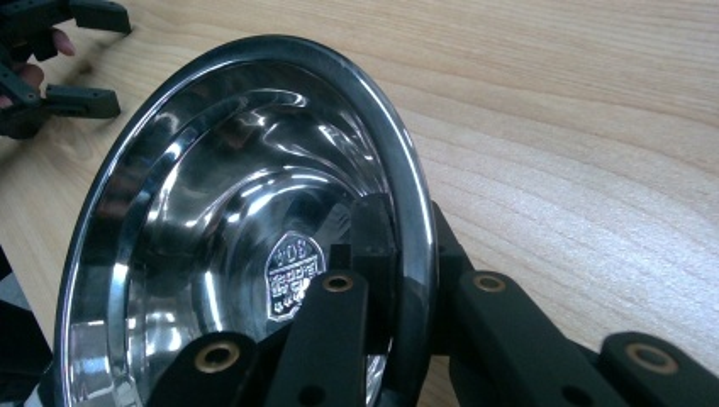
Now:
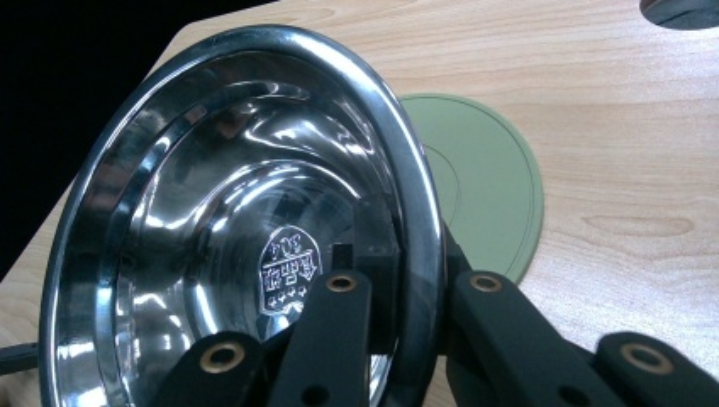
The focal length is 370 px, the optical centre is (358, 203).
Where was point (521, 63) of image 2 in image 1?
out of view
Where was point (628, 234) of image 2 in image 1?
out of view
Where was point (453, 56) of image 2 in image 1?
out of view
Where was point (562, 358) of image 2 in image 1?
on the gripper
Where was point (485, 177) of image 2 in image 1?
out of view
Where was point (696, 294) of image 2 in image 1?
out of view
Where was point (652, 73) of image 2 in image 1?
out of view
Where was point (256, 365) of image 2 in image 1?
on the gripper
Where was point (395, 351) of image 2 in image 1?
on the gripper
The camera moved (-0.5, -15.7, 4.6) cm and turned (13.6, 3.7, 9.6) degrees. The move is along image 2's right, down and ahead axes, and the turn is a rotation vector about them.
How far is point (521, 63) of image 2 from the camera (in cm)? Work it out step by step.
In image 1: out of view, so can't triangulate
Estimated depth ≈ 21.6 cm
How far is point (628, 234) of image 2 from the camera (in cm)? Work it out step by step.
In image 1: out of view, so can't triangulate
Estimated depth ≈ 15.1 cm
